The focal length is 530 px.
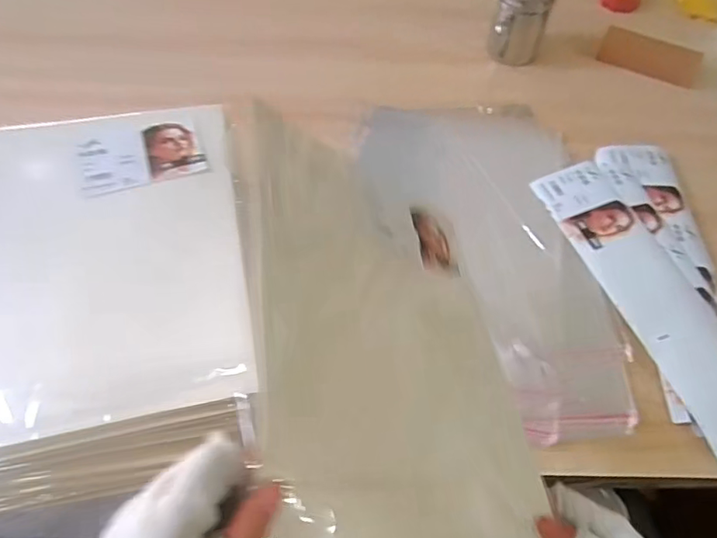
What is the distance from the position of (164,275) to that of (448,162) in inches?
15.57

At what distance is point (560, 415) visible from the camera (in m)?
0.531

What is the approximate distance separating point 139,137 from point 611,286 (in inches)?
21.73

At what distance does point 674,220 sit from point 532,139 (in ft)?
0.705

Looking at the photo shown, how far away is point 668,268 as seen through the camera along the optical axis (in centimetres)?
60.8

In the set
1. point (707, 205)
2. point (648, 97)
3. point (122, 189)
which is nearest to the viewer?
point (122, 189)

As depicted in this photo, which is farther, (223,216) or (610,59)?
(610,59)

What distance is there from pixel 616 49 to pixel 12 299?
2.802ft

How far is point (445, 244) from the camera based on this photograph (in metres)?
0.555

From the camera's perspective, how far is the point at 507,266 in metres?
0.641

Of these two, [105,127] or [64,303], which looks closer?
[64,303]

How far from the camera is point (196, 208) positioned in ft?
1.742

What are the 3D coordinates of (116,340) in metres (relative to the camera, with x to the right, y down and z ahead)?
(-0.202, 0.062, 0.454)

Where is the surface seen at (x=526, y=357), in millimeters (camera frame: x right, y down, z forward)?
(184, 97, 568)

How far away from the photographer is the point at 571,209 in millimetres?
680

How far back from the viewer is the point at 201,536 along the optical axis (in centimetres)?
24.4

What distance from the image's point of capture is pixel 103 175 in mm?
561

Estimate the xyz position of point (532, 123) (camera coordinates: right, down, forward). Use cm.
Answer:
(25.0, -20.4, 77.4)

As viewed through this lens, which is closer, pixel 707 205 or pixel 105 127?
pixel 105 127

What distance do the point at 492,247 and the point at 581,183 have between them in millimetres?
158

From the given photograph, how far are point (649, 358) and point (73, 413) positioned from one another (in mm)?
559

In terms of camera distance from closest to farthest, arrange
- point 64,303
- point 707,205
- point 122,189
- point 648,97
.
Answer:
1. point 64,303
2. point 122,189
3. point 707,205
4. point 648,97

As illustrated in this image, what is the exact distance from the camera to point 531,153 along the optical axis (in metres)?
0.734
